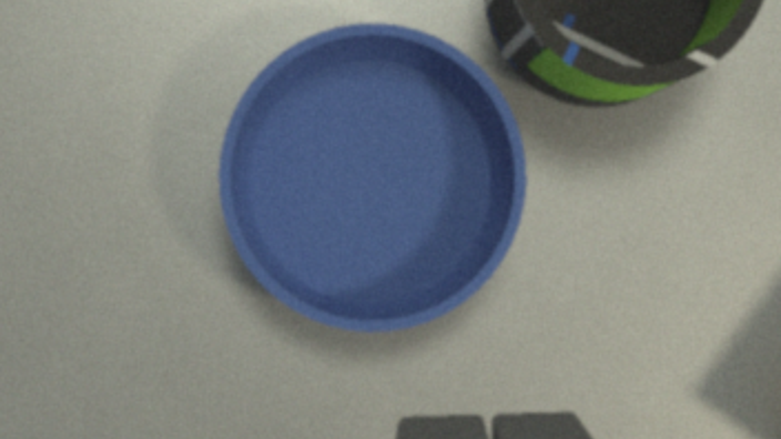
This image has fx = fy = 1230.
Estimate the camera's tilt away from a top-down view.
approx. 4 deg
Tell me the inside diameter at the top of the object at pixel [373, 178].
approx. 5.3cm
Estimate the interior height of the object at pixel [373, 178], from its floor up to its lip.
approx. 1.3cm
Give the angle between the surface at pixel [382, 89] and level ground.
approx. 0 deg
